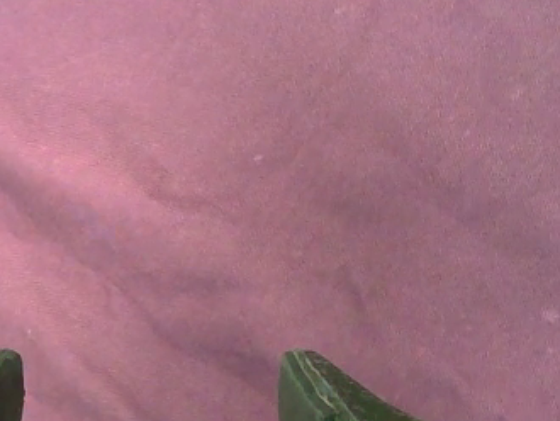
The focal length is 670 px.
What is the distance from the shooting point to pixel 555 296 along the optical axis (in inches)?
7.83

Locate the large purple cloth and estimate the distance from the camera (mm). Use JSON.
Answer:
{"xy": [201, 128], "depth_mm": 218}

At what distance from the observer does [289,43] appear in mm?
214

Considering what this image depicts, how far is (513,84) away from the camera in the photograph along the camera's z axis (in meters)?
0.20

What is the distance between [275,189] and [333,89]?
0.04 metres

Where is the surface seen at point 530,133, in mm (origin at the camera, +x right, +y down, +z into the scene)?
(69, -21, 201)

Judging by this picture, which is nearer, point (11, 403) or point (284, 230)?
point (11, 403)

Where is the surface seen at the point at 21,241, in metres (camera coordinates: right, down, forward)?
(-0.092, 0.011, 0.229)

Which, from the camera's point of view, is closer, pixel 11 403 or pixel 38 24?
pixel 11 403

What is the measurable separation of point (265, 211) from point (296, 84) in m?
0.04

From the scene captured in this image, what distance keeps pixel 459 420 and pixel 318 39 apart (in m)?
0.12

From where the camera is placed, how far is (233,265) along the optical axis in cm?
21.5

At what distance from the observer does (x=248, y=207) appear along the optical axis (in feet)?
0.70

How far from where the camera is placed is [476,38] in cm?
20.5

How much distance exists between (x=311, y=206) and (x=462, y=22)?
2.63 inches

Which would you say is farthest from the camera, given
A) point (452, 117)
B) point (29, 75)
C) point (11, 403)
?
point (29, 75)

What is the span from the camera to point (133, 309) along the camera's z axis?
22.1 centimetres

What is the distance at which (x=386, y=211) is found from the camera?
0.681 ft
